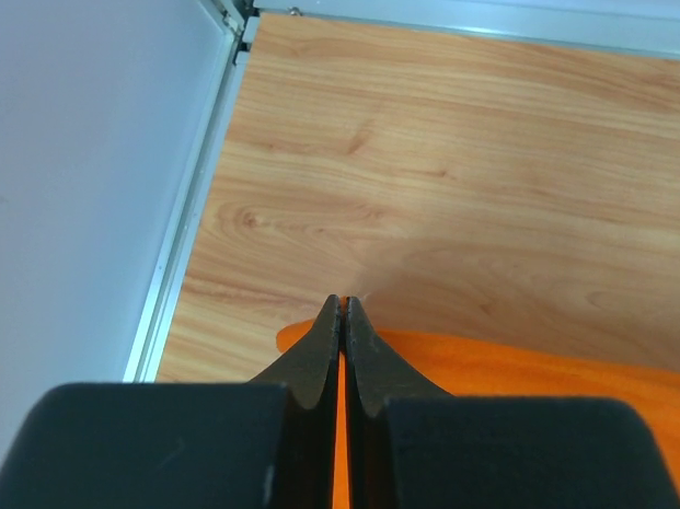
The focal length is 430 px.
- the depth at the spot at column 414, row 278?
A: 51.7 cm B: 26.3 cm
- B
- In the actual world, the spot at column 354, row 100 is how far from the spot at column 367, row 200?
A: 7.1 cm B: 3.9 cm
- A
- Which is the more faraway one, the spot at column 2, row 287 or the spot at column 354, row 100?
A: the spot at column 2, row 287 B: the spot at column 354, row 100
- B
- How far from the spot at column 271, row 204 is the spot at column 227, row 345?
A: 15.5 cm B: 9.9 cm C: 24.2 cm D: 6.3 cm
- B
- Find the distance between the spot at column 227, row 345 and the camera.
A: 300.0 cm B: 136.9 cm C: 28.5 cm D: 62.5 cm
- C
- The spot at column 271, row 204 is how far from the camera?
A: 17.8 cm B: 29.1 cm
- B
